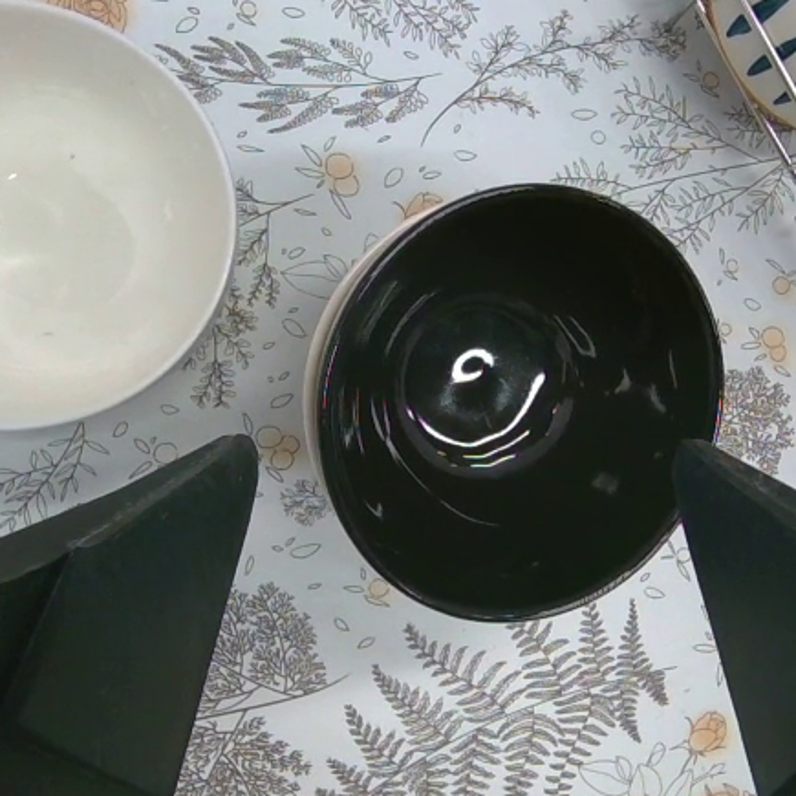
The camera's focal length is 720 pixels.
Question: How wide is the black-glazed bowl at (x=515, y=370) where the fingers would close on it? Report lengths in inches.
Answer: 4.4 inches

